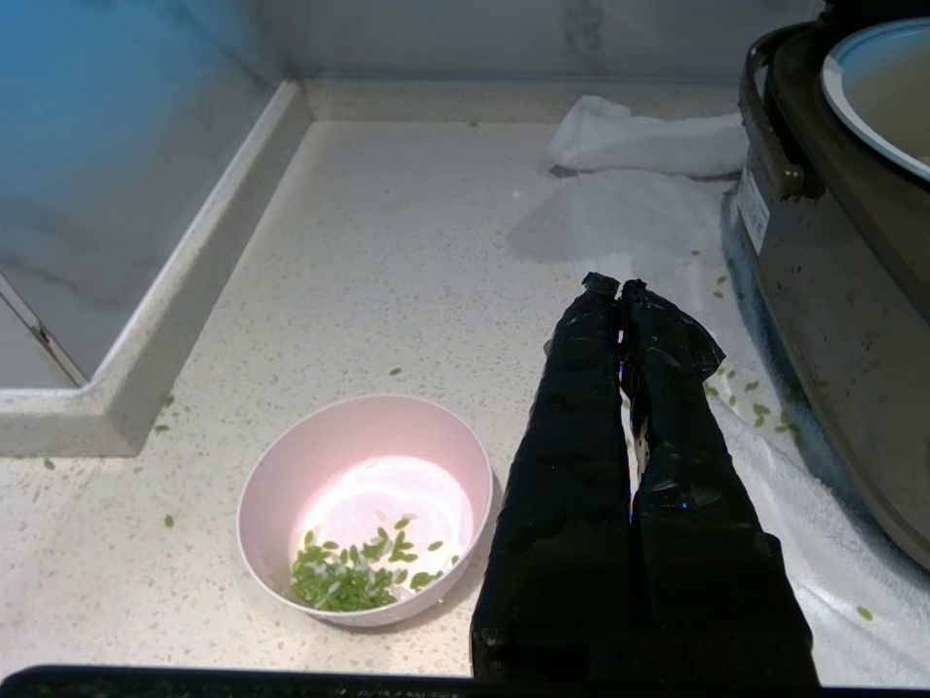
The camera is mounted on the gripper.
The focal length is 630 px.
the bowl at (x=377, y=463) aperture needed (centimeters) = 11.6
